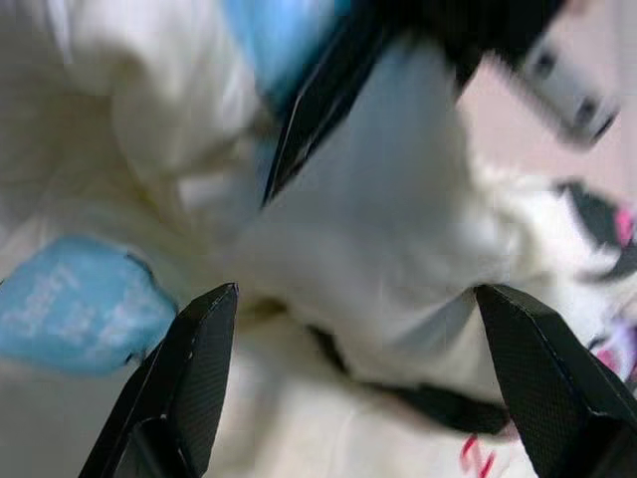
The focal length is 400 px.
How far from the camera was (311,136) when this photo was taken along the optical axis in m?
0.107

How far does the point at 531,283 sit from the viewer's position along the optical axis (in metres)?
0.123

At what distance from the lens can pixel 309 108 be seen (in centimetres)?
10.7

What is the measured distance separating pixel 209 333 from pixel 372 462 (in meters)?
0.170

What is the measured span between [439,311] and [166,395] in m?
0.069

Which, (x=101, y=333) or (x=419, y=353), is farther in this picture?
(x=101, y=333)

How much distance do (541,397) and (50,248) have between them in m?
0.206

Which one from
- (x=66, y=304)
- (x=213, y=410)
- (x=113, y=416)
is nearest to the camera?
(x=113, y=416)

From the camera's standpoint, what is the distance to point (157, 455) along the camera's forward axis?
68 mm

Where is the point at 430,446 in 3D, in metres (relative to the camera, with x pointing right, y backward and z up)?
(0.063, -0.225, -0.120)

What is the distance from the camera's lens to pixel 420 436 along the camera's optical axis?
226 mm

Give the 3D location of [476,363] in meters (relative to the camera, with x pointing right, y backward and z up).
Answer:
(0.045, -0.114, -0.037)

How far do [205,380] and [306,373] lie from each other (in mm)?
143

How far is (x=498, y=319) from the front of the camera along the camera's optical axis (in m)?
0.098

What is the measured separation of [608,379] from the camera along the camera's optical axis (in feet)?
0.233

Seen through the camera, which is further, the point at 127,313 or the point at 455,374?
the point at 127,313

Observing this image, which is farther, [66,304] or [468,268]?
[66,304]

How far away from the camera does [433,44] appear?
0.100 metres

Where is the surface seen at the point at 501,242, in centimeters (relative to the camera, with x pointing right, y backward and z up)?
(4.5, -9.8, -0.3)

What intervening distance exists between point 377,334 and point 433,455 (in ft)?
0.505

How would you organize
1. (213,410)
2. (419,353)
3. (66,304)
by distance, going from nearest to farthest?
1. (213,410)
2. (419,353)
3. (66,304)

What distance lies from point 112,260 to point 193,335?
0.136 m

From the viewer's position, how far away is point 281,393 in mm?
208
